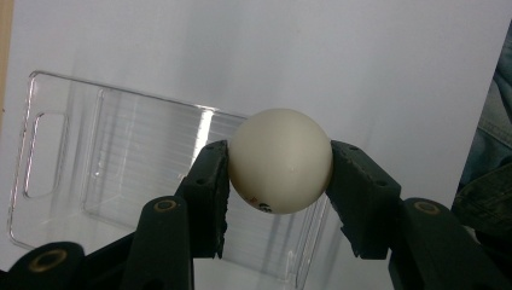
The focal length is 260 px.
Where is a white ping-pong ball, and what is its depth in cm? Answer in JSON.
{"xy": [279, 167], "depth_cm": 7.6}
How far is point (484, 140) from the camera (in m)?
0.313
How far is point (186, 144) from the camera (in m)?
0.280
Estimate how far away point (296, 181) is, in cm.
7.7
